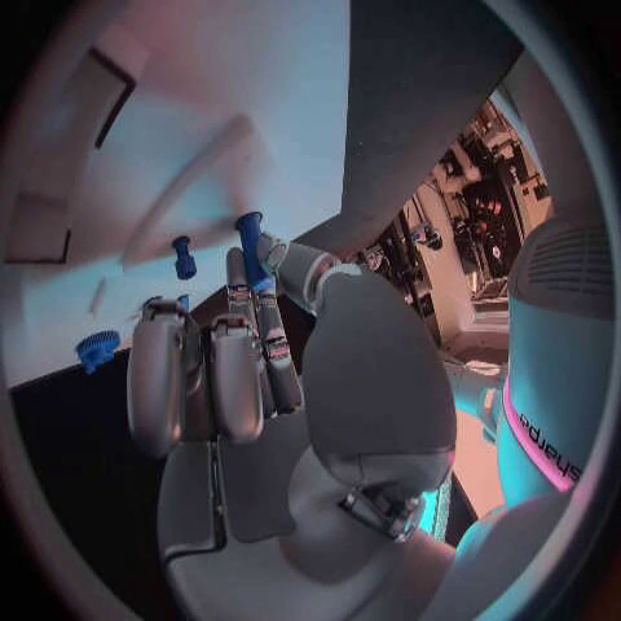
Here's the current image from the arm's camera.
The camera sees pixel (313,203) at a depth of 15.8 cm.
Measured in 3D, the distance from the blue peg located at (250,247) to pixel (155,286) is 9.4 cm.
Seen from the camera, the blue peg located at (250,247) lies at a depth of 11.5 cm.
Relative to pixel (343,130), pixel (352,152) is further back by 2.8 cm.
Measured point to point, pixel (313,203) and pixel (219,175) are 10.4 cm apart.
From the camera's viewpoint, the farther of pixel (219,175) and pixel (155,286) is pixel (155,286).
